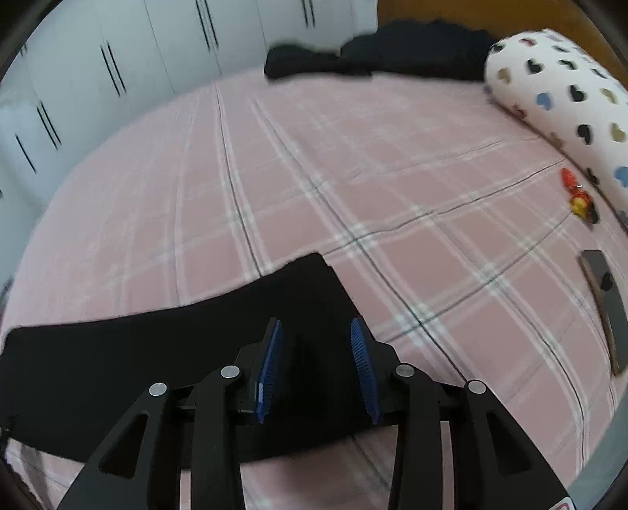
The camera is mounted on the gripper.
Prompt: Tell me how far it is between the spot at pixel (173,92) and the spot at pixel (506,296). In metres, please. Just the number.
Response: 1.912

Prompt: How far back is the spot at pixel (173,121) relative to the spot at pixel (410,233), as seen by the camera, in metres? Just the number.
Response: 0.296

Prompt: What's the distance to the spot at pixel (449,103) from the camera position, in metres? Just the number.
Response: 0.370

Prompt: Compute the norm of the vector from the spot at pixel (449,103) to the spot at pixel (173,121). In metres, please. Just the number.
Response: 0.643

